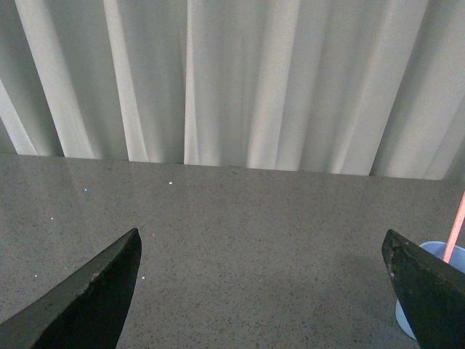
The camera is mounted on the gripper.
1. How far apart sideways are the gripper tips and the chopstick located at (455, 231), and in what direction? In inches, please.
8.8 inches to the right
2. Depth to the chopstick located at (455, 231), please. In inches, please.
11.7 inches
